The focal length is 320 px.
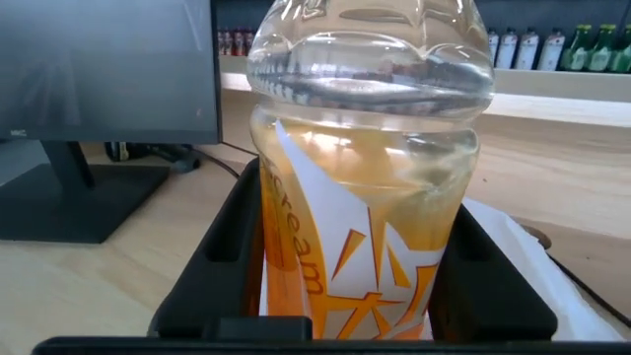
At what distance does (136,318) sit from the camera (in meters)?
0.291

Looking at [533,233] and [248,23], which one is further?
[248,23]

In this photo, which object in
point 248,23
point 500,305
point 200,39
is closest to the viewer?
point 500,305

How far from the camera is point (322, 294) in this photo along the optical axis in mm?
83

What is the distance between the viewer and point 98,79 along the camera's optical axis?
36.9 centimetres

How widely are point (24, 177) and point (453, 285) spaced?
0.651 meters

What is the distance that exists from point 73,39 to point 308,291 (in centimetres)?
42.9

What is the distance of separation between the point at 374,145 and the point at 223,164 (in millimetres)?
496

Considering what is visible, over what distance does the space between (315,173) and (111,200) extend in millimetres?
459

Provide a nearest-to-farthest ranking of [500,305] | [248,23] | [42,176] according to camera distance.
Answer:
1. [500,305]
2. [42,176]
3. [248,23]

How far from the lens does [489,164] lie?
40.4 cm

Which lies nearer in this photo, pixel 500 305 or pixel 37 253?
pixel 500 305

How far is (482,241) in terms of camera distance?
86mm

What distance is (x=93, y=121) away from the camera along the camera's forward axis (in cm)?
38.2

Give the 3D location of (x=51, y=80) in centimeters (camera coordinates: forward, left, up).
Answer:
(37.4, 30.7, 11.4)

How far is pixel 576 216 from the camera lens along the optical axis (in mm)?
390

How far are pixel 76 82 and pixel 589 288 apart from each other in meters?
0.588

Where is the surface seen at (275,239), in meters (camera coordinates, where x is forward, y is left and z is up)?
(0.090, 0.011, -0.017)

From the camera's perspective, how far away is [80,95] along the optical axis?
1.232 ft

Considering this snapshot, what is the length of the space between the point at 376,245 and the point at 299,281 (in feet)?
0.079

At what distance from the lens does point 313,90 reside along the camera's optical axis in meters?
0.075

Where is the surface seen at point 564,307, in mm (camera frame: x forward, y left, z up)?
(201, -154, -80)

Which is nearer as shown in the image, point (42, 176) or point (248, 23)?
point (42, 176)
